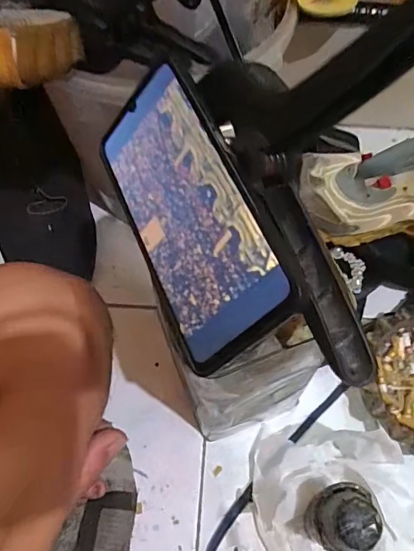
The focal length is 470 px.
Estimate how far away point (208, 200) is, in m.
0.247
